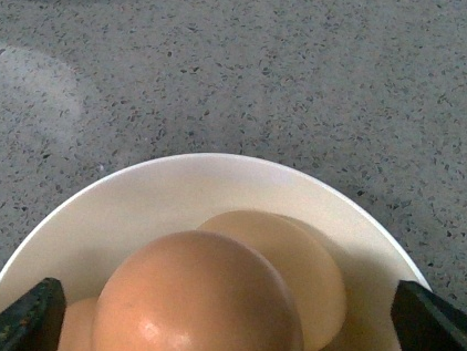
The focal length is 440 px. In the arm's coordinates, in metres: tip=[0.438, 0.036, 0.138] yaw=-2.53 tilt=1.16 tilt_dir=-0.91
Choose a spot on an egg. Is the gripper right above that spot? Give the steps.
Egg: at (195, 339)
Going straight down, the gripper lands at: (220, 292)
Offset right in the image ~ -0.004 m
Offset up in the image ~ -0.018 m
Image right, in the arm's axes = (cos(yaw), sin(yaw)) = (cos(-2.53), sin(-2.53)) = (-0.819, -0.574)
Image up, in the arm's axes = (-sin(yaw), cos(yaw)) = (0.574, -0.819)
Move = offset right * image right + offset up * image up = -0.004 * (-0.819, -0.574) + (-0.018) * (0.574, -0.819) = (-0.007, 0.017) m
New position = tip + move = (0.438, 0.036) + (-0.007, 0.017) = (0.431, 0.053) m
Distance to move = sqrt((-0.007)**2 + 0.017**2) = 0.018 m
Lined up (within 0.02 m)? 0.018 < 0.02, so yes
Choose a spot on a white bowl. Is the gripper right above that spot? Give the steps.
White bowl: at (162, 183)
Going straight down, the gripper lands at: (220, 292)
Offset right in the image ~ -0.018 m
Offset up in the image ~ 0.043 m
Image right, in the arm's axes = (cos(yaw), sin(yaw)) = (cos(-2.53), sin(-2.53)) = (-0.819, -0.574)
Image up, in the arm's axes = (-sin(yaw), cos(yaw)) = (0.574, -0.819)
Move = offset right * image right + offset up * image up = -0.018 * (-0.819, -0.574) + 0.043 * (0.574, -0.819) = (0.039, -0.025) m
New position = tip + move = (0.438, 0.036) + (0.039, -0.025) = (0.477, 0.011) m
Distance to move = sqrt(0.039**2 + (-0.025)**2) = 0.046 m
Lined up (within 0.02 m)? 0.046 >= 0.02, so no
